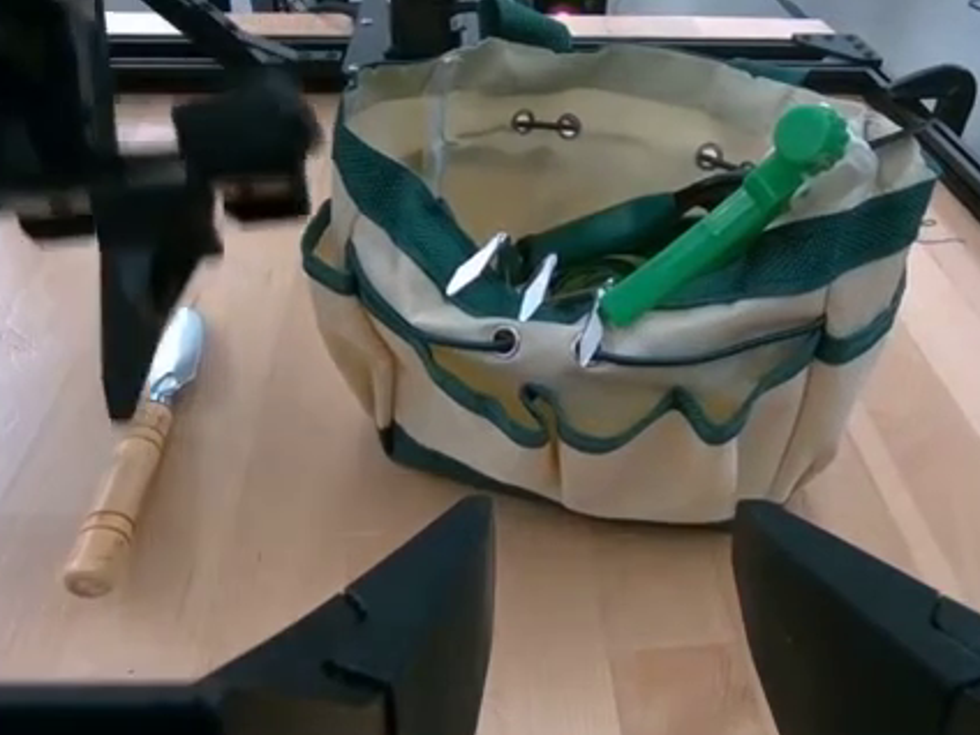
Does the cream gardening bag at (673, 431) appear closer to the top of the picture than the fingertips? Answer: Yes.
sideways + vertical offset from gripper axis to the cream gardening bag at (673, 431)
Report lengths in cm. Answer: Right by 2.6 cm / down by 3.3 cm.
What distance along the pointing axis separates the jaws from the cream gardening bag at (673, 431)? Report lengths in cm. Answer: 12.1 cm.
